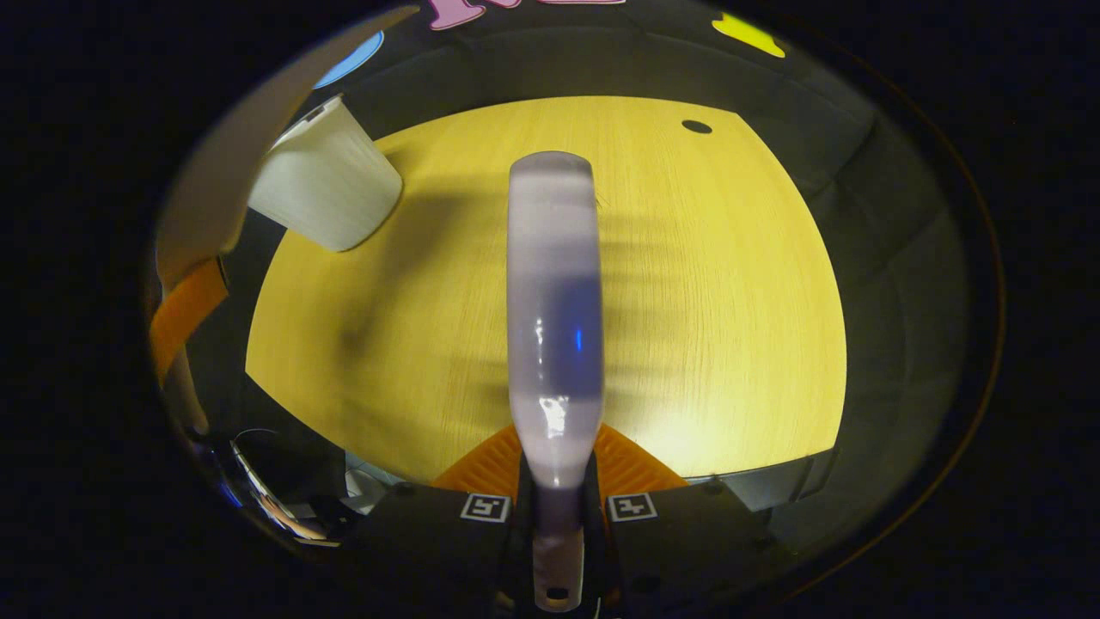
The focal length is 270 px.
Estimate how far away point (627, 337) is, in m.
0.208
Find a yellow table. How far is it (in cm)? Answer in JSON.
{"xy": [730, 301], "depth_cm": 20.2}
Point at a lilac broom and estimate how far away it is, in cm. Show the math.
Pixel: (552, 292)
Edges: (508, 386), (602, 384)
Size in the image = sqrt((602 - 508)^2 + (386 - 384)^2) = 94 px
Physical size: about 3.4 cm
Distance from the camera = focal length * physical size / size in the image = 270 * 3.4 / 94 = 9.8 cm
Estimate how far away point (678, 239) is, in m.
0.224
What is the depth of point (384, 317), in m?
0.244
